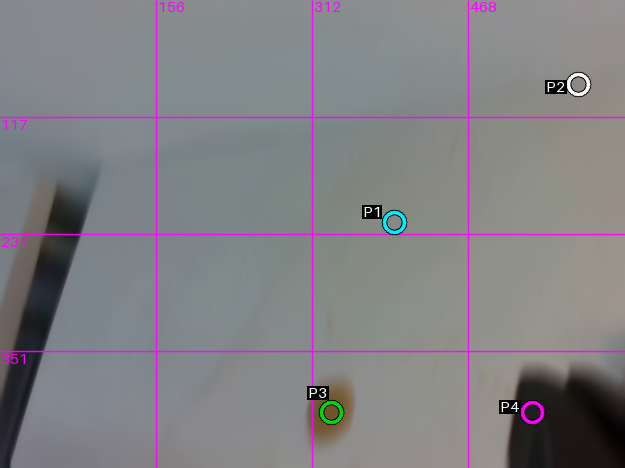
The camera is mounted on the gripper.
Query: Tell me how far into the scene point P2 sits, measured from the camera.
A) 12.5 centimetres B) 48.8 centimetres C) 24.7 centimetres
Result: B) 48.8 centimetres
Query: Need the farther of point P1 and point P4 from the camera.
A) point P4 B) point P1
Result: B) point P1
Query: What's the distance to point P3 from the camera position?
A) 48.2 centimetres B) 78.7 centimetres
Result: A) 48.2 centimetres
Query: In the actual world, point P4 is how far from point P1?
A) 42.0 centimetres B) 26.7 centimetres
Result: A) 42.0 centimetres
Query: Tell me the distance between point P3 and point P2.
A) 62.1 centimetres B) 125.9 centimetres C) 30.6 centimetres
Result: C) 30.6 centimetres
